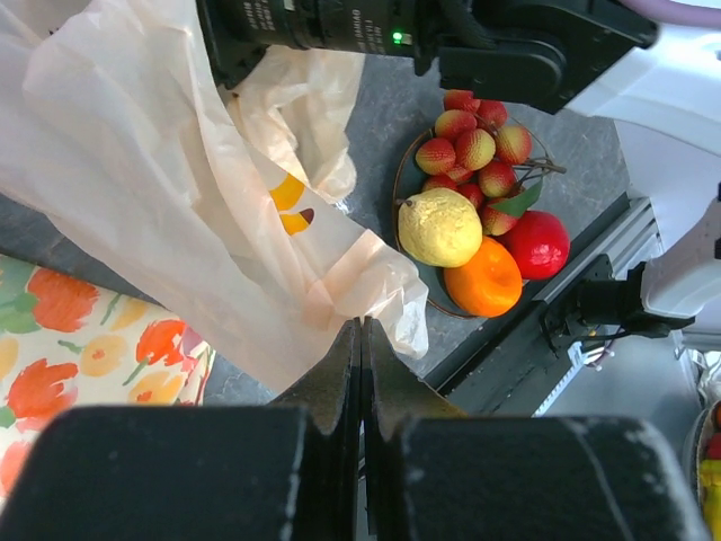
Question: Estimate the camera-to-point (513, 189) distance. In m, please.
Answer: About 0.453 metres.

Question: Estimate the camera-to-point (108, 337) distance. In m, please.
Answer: About 0.269 metres.

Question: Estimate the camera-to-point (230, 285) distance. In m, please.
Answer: About 0.181 metres.

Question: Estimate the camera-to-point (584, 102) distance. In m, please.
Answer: About 0.214 metres.

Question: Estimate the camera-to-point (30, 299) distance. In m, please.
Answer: About 0.249 metres.

